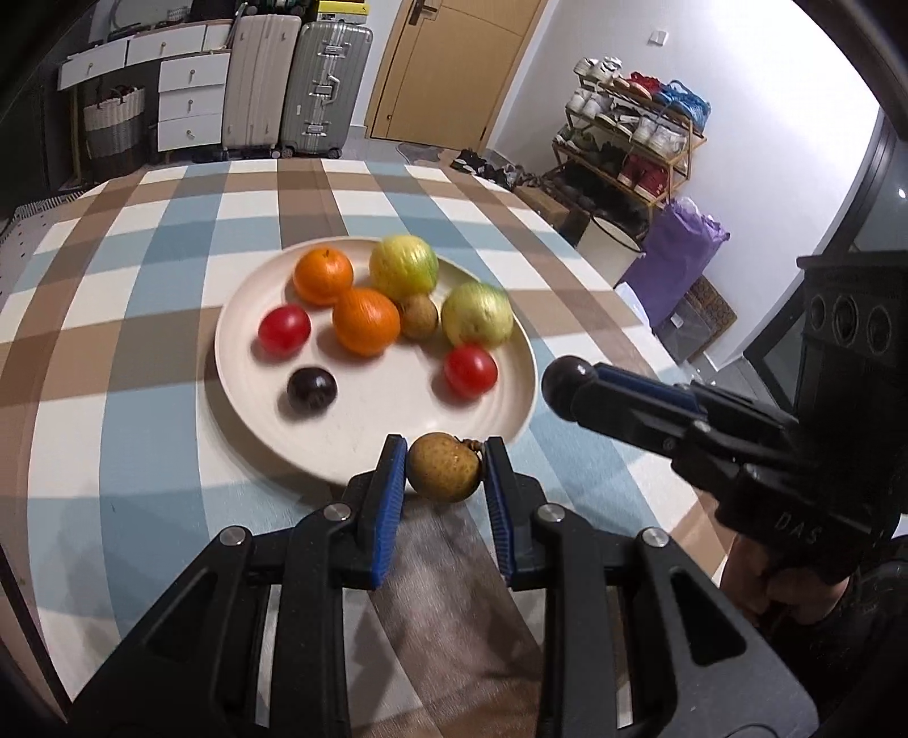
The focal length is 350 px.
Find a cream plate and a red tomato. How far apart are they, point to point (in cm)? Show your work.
Cream plate: pixel (398, 390), depth ≈ 24.0 cm
Red tomato: pixel (471, 372), depth ≈ 23.4 cm
Offset across the image ≈ 5.1 cm
Depth offset = 24.0 - 23.4 = 0.6 cm
Distance = sqrt(offset across the image^2 + depth offset^2) = sqrt(5.1^2 + 0.6^2) = 5.1 cm
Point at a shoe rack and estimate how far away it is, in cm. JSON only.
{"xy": [679, 167], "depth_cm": 129.8}
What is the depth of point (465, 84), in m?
2.18
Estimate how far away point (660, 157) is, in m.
1.20
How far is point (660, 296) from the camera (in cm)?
141.2
